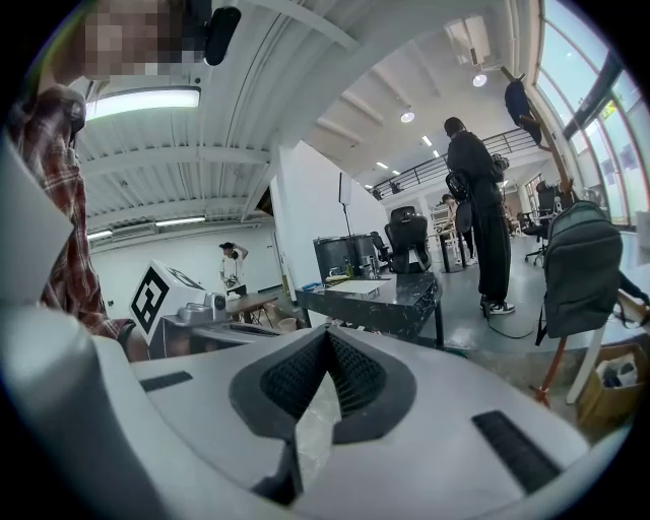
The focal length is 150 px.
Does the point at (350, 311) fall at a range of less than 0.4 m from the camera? No
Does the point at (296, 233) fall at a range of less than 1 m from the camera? No
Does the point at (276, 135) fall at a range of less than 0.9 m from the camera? No
